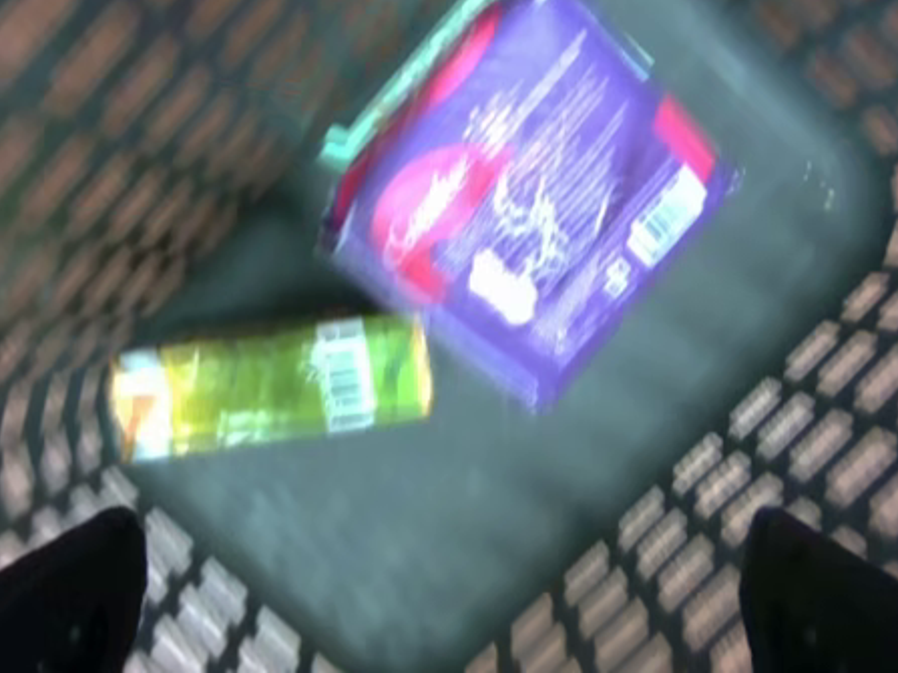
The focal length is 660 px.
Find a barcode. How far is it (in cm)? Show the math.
Position in the image: (342, 340)
Endpoints: (337, 322), (353, 429)
Size in pixels = √((353 - 337)² + (429 - 322)²) = 108 px
Real size ≈ 4.5 cm
Depth = focal length · real size / size in pixels = 660 · 4.5 / 108 = 27.5 cm
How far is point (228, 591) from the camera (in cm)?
31.1
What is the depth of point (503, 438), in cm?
32.5
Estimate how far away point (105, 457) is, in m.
0.31
